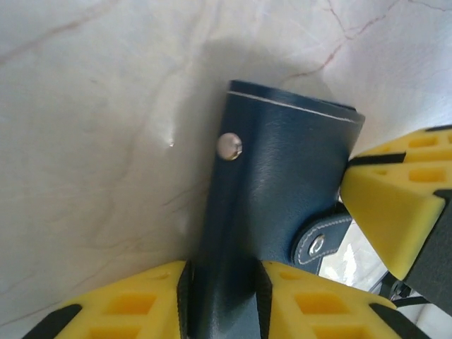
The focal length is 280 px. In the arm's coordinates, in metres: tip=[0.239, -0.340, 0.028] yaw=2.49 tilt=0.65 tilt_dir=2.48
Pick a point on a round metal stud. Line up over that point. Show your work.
Round metal stud: pixel (229, 146)
Spot straight below the gripper: (224, 275)
Gap right in the image ≈ -0.001 m
Gap up in the image ≈ 0.048 m
Image right, in the arm's axes = (cos(yaw), sin(yaw)) = (cos(2.49), sin(2.49)) = (-0.795, 0.606)
Image up, in the arm's axes = (-sin(yaw), cos(yaw)) = (-0.606, -0.795)
Move = gap right × image right + gap up × image up = -0.001 × (-0.795, 0.606) + 0.048 × (-0.606, -0.795) = (-0.028, -0.039) m
Goal = tip + move = (0.239, -0.340) + (-0.028, -0.039) = (0.211, -0.379) m
Distance to move = √((-0.028)² + (-0.039)²) = 0.048 m
Lined up before the move (within 0.02 m)? 0.048 ≥ 0.02, so no
